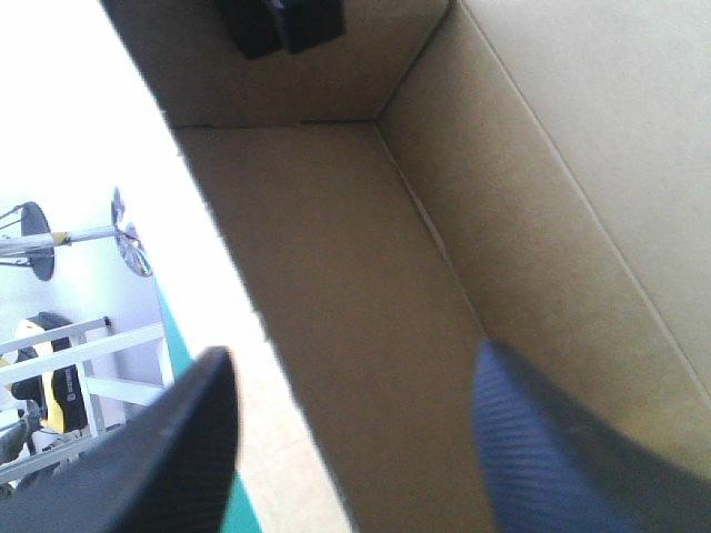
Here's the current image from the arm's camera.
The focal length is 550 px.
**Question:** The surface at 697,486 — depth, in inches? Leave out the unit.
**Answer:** 3

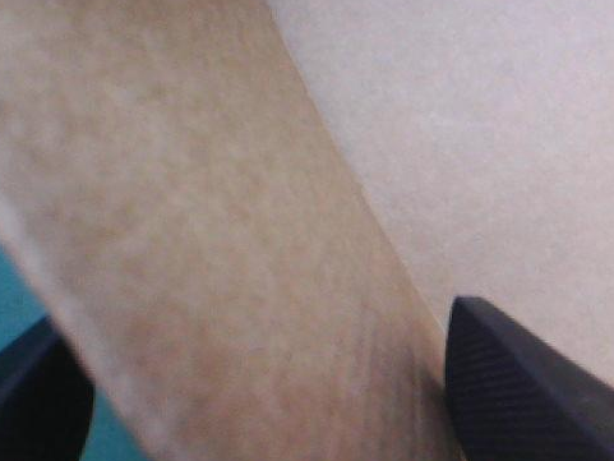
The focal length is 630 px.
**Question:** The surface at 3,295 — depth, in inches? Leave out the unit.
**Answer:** 7

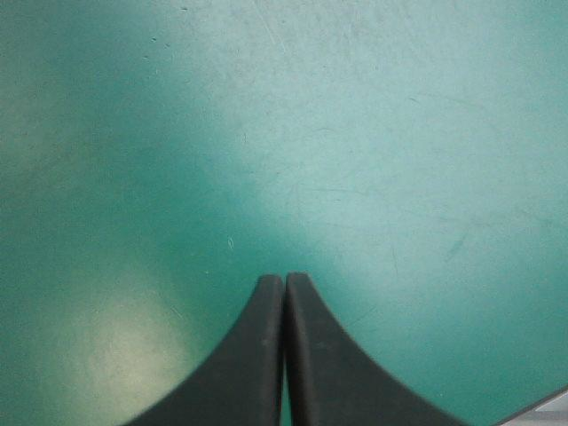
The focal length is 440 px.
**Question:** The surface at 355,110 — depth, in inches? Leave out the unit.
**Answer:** 12

